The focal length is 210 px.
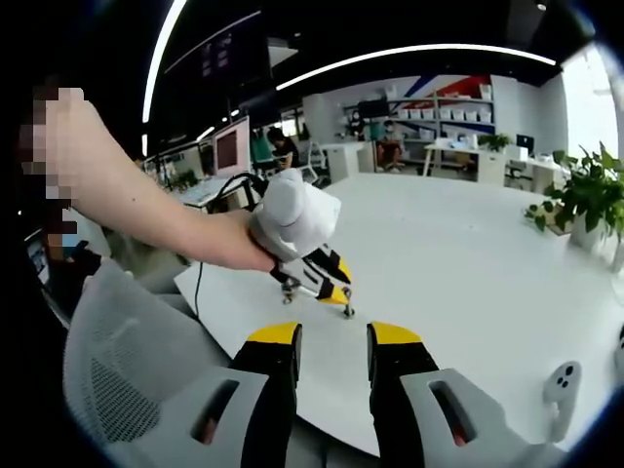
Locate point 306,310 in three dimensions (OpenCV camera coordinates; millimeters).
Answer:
(-36, 142, 363)

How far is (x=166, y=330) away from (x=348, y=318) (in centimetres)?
33.3

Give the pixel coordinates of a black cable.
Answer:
(198, 291)

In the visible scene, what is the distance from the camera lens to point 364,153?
12.221ft

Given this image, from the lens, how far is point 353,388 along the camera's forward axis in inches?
8.49

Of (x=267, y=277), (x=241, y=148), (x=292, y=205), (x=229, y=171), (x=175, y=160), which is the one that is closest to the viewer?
(x=292, y=205)

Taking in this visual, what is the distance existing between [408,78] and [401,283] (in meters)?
5.71

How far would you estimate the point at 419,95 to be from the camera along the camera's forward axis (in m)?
3.91

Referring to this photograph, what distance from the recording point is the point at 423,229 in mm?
548

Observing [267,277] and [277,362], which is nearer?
[277,362]

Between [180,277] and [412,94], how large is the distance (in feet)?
18.69

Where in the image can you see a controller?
(563, 385)

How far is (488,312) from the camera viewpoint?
259mm

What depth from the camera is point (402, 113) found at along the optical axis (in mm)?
4303

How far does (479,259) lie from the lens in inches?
15.14

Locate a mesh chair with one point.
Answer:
(117, 389)

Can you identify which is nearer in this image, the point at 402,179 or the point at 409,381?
the point at 409,381

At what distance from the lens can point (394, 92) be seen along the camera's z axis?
419.3 cm

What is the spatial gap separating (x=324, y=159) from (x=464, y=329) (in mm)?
3825

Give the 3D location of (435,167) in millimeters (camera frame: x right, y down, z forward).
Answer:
(2530, -1538, 4134)

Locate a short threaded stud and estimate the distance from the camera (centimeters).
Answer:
(348,310), 33.0 centimeters
